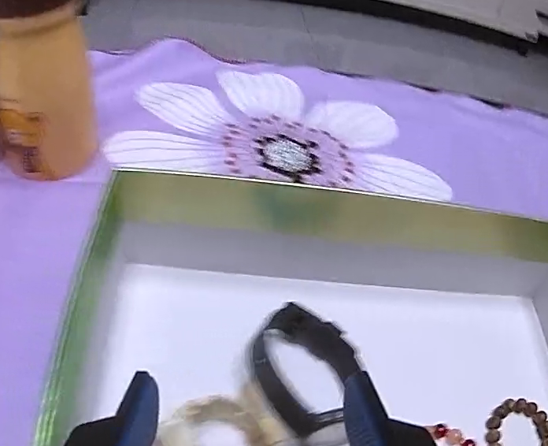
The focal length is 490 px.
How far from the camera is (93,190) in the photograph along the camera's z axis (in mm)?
307

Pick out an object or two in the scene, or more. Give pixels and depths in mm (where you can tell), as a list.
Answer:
- red-and-peach bead bracelet (458,445)
- brown wooden bead bracelet (525,445)
- tan bottle (41,75): 257 mm
- black watch (301,382)

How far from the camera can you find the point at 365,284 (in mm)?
283

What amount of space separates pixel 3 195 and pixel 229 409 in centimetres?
20.9

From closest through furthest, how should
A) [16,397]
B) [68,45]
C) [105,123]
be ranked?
[16,397]
[68,45]
[105,123]

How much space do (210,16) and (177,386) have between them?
153.6cm

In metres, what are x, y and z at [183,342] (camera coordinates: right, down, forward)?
(-0.047, 0.061, 0.240)

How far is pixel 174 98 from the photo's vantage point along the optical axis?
1.287 feet

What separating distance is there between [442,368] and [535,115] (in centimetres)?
39.4

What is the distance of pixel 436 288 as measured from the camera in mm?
289

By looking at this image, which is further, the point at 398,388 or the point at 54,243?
the point at 54,243

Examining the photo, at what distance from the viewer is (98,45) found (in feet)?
4.319

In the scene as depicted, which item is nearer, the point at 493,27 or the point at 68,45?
the point at 68,45

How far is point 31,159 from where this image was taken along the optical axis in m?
0.292

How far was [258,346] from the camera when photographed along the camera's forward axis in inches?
8.59

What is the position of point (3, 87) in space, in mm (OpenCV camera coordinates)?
(-165, -87, 258)

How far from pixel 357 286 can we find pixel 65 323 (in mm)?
176

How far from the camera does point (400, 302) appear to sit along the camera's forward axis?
11.09 inches
